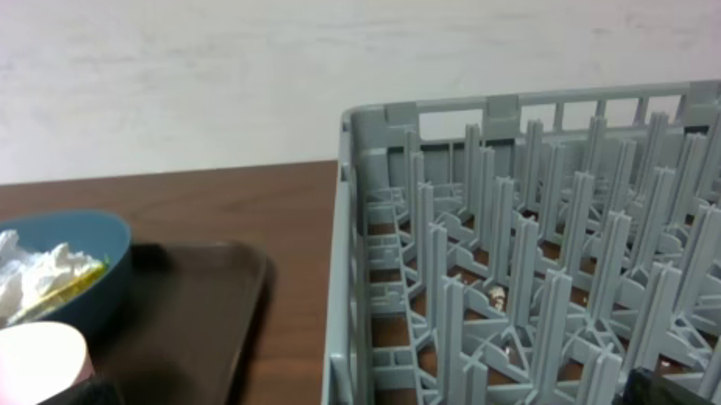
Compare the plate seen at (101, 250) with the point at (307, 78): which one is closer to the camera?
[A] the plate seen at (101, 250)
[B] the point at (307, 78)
A

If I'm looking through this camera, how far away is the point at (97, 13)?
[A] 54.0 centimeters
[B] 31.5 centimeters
A

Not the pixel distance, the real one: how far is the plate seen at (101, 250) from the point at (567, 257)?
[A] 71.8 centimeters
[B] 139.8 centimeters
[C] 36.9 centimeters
C

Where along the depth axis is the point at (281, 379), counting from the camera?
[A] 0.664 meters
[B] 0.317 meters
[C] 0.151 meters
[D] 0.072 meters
B

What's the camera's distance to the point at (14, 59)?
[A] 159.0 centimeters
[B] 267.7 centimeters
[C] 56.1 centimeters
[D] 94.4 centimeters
C

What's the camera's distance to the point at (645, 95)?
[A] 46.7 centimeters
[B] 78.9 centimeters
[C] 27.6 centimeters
A

